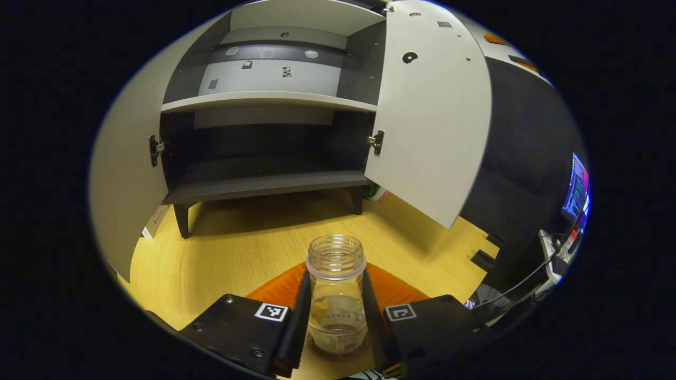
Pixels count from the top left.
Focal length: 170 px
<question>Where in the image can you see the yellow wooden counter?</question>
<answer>(237, 254)</answer>
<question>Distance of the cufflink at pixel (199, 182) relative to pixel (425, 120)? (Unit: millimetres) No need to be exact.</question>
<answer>The camera can't see the cufflink from here.</answer>
